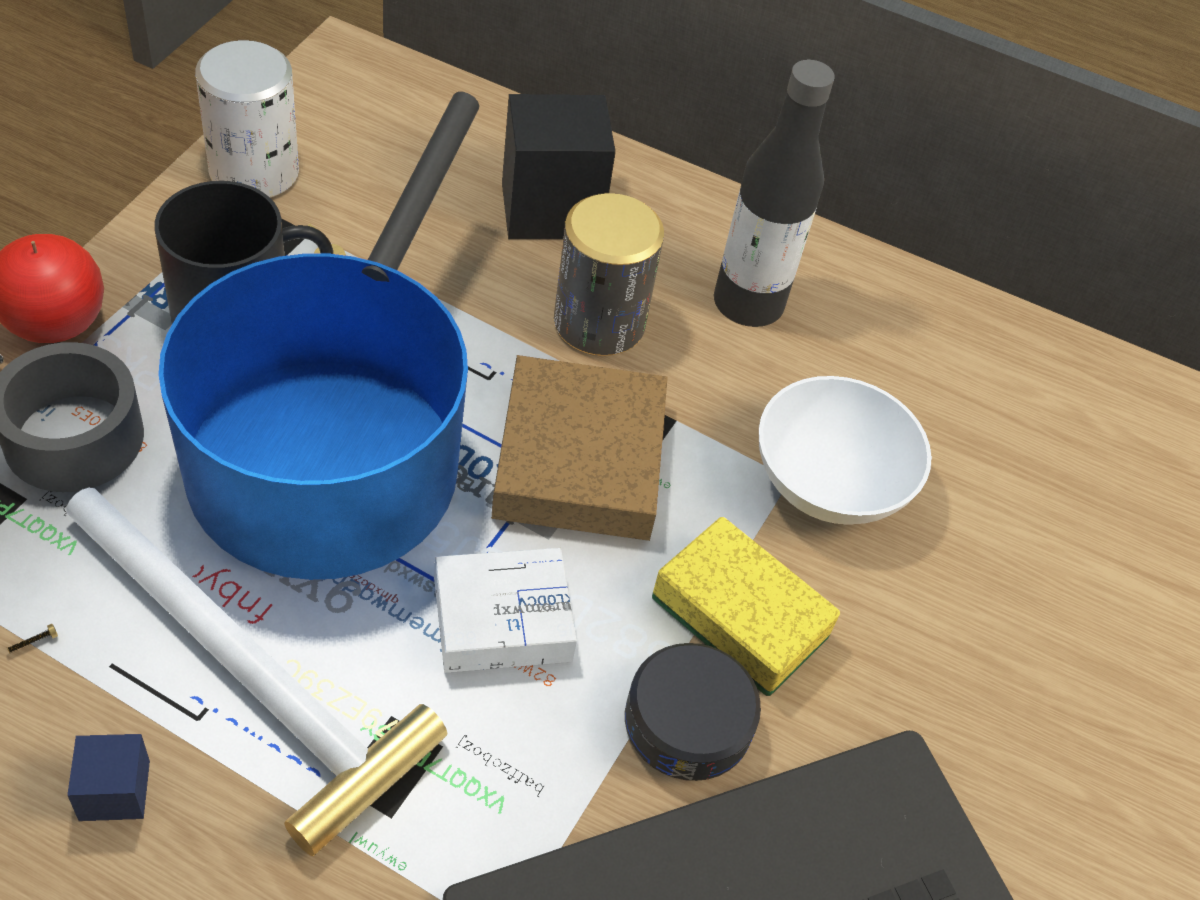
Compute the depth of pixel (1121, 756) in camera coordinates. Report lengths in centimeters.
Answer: 96.8
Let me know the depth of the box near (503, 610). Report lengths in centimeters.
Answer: 94.9
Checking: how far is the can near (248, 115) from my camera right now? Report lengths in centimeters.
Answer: 111.9
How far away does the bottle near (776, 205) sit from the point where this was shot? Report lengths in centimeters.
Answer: 106.6
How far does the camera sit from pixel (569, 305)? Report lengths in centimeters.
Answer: 110.1
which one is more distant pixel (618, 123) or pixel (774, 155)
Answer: pixel (618, 123)
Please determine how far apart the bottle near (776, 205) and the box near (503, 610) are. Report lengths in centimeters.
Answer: 36.6
